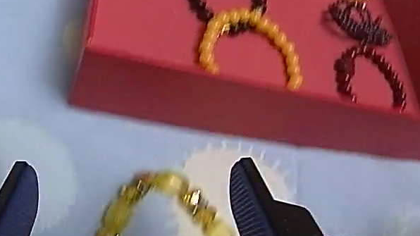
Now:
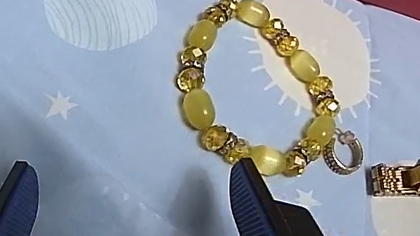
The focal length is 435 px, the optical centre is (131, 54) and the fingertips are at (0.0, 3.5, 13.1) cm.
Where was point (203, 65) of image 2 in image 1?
out of view
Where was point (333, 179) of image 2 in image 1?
out of view
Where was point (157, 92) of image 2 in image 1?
out of view
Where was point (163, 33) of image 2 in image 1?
[81, 212]
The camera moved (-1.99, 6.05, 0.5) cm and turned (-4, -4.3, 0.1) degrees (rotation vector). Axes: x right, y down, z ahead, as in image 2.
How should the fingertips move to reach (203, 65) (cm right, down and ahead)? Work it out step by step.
Same point in image 1: out of view, so can't triangulate
Depth ~ 16.0 cm
Right of the camera = (x - centre x) * depth / focal length = (203 - 131) * 16.0 / 435 = 2.6 cm
Down from the camera = (y - centre y) * depth / focal length = (65 - 54) * 16.0 / 435 = 0.4 cm
Offset = (right, down, depth) - fingertips = (2.6, 0.4, 16.0) - (0.0, 3.5, 13.1) = (2.6, -3.1, 2.9) cm
Is that point where the fingertips would close? no
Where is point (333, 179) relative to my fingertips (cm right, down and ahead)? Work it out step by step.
Same point in image 1: out of view, so can't triangulate
Depth ~ 14.7 cm
Right of the camera ~ 7.7 cm
Down from the camera ~ 4.7 cm
Offset = (right, down, depth) - fingertips = (7.7, 4.7, 14.7) - (0.0, 3.5, 13.1) = (7.7, 1.2, 1.6) cm
Is that point where the fingertips would close? no
